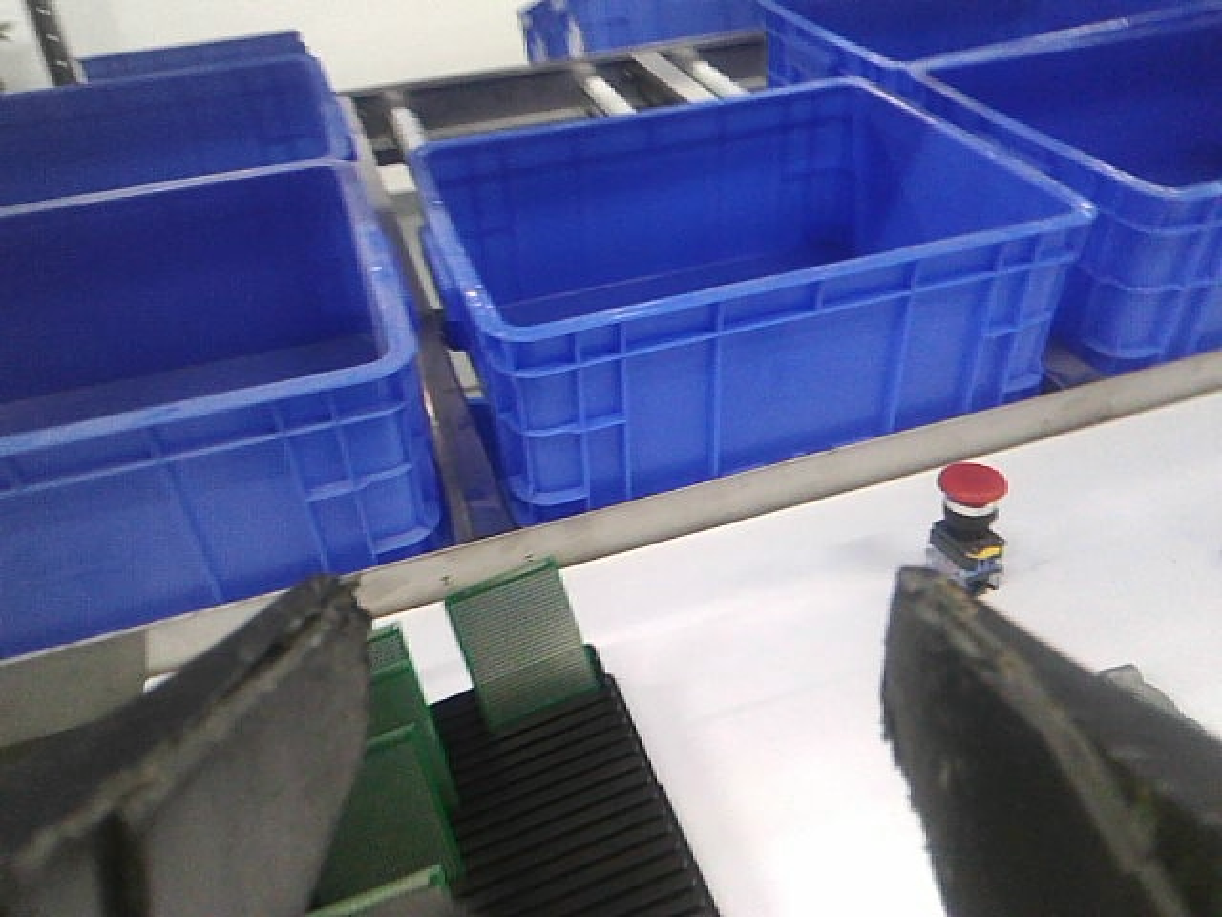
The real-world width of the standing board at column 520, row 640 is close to 58 millimeters.
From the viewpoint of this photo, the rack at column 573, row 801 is 431 millimeters away.
